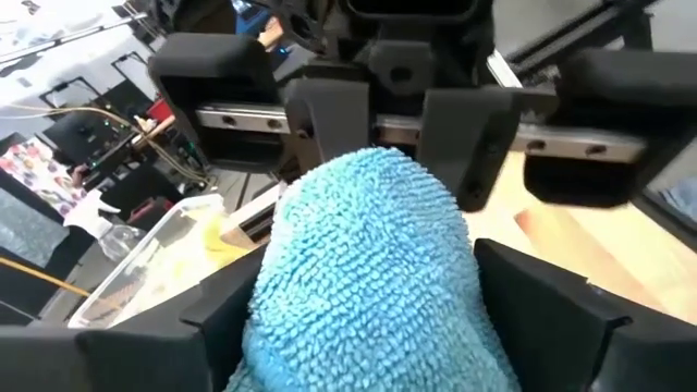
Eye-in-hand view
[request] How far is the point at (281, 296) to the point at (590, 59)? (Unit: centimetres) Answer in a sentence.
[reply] The point at (281, 296) and the point at (590, 59) are 11.3 cm apart.
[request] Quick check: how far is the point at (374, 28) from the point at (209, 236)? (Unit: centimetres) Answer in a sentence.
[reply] The estimated distance from the point at (209, 236) to the point at (374, 28) is 47.7 cm.
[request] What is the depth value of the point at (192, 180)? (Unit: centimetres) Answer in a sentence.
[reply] From the lens, the point at (192, 180) is about 441.9 cm away.
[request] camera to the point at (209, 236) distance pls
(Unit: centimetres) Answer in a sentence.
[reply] The depth of the point at (209, 236) is 52.9 cm.
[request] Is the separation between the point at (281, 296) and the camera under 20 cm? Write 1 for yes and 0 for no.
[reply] 1
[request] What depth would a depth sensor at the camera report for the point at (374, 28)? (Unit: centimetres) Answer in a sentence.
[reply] The range from the camera to the point at (374, 28) is 12.2 cm.
